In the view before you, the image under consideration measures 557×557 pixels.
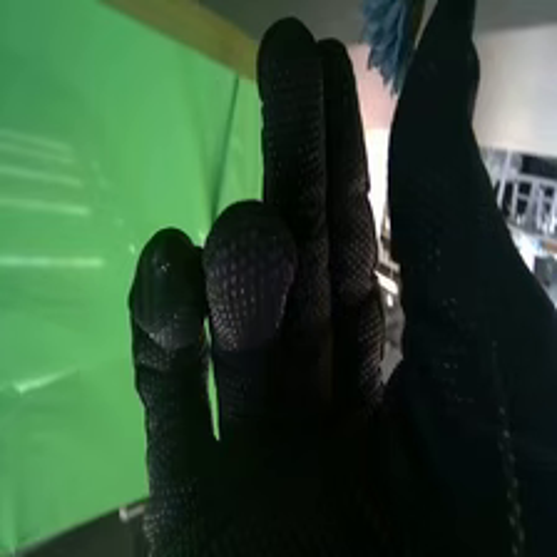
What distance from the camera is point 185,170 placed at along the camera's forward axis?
1.062 meters

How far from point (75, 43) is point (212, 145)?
448mm

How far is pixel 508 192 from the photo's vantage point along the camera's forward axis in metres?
2.269

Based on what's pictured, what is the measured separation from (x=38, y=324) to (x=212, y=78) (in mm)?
754

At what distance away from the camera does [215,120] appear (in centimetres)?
108.8

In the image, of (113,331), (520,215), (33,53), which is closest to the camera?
(33,53)

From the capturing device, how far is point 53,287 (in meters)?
0.916

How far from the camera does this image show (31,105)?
2.572 ft

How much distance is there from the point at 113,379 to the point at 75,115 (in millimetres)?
566

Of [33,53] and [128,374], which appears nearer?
[33,53]

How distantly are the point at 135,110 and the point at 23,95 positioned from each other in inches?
10.95

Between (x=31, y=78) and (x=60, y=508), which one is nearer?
(x=31, y=78)

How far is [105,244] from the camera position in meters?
0.969

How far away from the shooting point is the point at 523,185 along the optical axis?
218.8 cm

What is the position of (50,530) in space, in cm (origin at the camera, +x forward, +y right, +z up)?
(109.9, -90.7, -56.4)

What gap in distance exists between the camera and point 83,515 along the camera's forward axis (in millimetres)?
1172

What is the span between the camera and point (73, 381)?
1.025m

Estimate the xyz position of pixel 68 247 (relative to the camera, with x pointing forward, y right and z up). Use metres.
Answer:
(0.906, -0.693, 0.054)

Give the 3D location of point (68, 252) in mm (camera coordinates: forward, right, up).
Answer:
(909, -695, 45)

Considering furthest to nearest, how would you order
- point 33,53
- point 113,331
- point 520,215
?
point 520,215 > point 113,331 > point 33,53

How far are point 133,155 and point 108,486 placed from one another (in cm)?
81.5

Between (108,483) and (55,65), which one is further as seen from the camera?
(108,483)

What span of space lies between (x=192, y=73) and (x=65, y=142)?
1.360 ft
